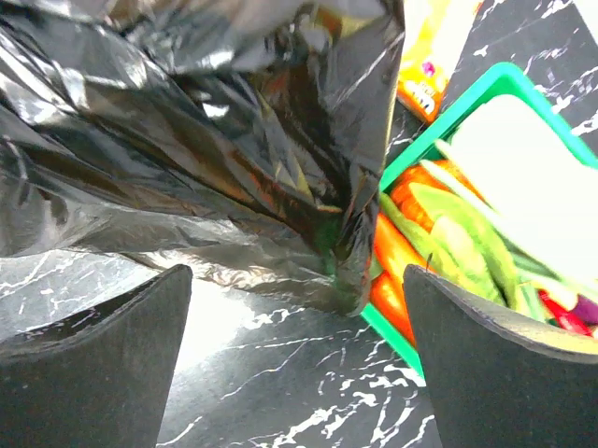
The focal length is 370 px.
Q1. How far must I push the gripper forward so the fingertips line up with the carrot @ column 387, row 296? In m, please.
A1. I'd say 0.072 m.

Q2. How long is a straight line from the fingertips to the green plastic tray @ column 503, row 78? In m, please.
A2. roughly 0.286 m

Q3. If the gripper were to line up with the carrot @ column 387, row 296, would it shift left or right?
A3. Right, judging by the image.

